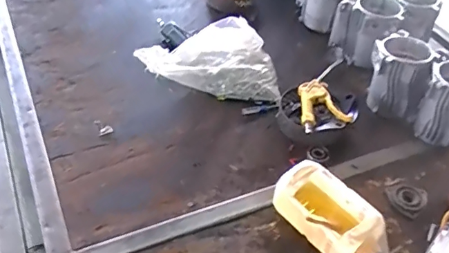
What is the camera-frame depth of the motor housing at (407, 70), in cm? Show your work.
Opposite edges: (406, 31), (375, 112)
Real size parallel to the image plane ≈ 17.3 cm
Size in pixels = √((406 - 375)² + (112 - 31)²) = 87 px
Focal length ≈ 480 px
Depth = focal length × real size / size in pixels = 480 × 17.3 / 87 = 95.4 cm
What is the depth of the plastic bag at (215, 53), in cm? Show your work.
Opposite edges: (134, 56), (270, 56)
Real size parallel to the image plane ≈ 27.6 cm
Size in pixels = 270 - 134 = 136 px
Depth = focal length × real size / size in pixels = 480 × 27.6 / 136 = 97.4 cm
